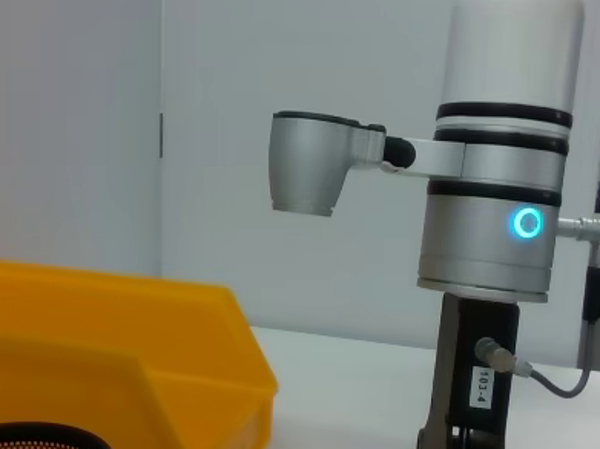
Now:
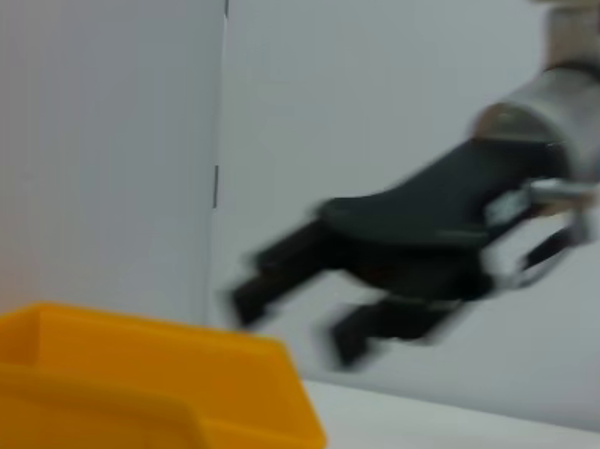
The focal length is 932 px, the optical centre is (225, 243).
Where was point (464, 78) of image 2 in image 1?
[407, 14]
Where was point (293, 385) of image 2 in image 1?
[243, 331]
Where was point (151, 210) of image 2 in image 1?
[93, 161]
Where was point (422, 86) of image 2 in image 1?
[365, 24]
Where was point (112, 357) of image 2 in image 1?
[57, 312]
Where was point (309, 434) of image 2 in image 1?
[259, 380]
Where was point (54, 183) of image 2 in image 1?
out of view
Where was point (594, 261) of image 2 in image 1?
hidden
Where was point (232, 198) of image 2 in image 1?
[178, 146]
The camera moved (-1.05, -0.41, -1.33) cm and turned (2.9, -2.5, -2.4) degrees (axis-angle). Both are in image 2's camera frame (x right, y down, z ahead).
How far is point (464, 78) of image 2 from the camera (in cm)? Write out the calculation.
Same point in image 1: (407, 14)
Lens distortion: small
Corrected for the turn = (407, 14) rotated by (-2.9, 2.5, 2.4) degrees = (456, 70)
Disparity in x = 456 - 464 = -8 px, too small to triangulate
Depth ≈ 83.7 cm
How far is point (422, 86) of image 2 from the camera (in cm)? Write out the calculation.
Same point in image 1: (365, 24)
Lens distortion: small
Corrected for the turn = (365, 24) rotated by (-2.9, 2.5, 2.4) degrees = (413, 79)
Disparity in x = 413 - 422 = -9 px, too small to triangulate
Depth ≈ 85.1 cm
